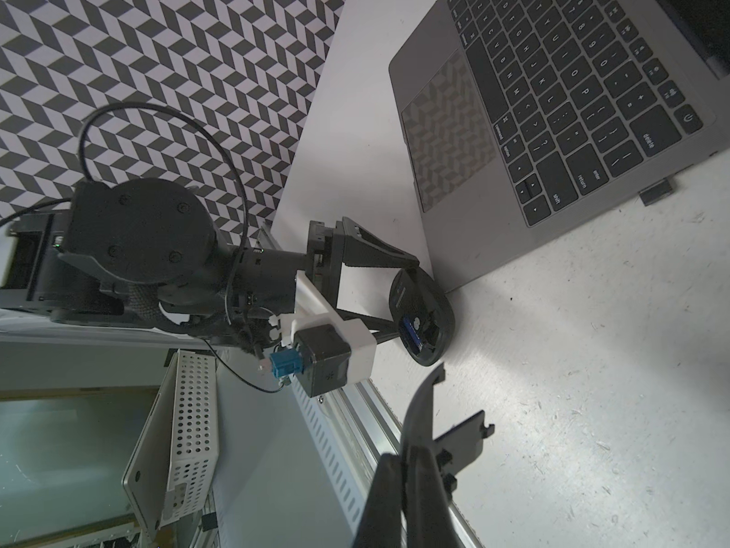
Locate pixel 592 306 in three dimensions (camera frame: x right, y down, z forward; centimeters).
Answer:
(14.1, 1.9, 18.6)

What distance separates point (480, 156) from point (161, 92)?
0.51 meters

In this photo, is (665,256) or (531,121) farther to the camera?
(531,121)

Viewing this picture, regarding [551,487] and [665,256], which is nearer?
[665,256]

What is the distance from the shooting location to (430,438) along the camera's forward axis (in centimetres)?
9.5

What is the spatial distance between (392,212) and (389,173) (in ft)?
0.15

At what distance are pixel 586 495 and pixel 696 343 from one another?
0.10 metres

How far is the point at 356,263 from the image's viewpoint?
0.26 meters

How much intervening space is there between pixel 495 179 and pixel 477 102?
0.07 m

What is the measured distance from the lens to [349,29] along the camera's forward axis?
0.50m

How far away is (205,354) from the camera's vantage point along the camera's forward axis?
0.71 meters

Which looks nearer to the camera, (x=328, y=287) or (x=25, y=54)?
(x=328, y=287)

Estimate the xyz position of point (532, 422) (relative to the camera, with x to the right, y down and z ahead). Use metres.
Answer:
(0.112, 0.093, 0.201)

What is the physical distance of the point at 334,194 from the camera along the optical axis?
44.3 cm

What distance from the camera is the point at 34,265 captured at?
0.682 feet

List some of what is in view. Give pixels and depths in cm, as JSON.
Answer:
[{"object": "receiver", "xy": [658, 189], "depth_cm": 17.0}, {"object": "cover", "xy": [422, 403], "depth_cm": 9.7}, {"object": "counter", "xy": [631, 378], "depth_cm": 16.7}]

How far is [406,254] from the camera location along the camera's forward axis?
26.6cm

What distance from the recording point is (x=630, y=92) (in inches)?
7.29
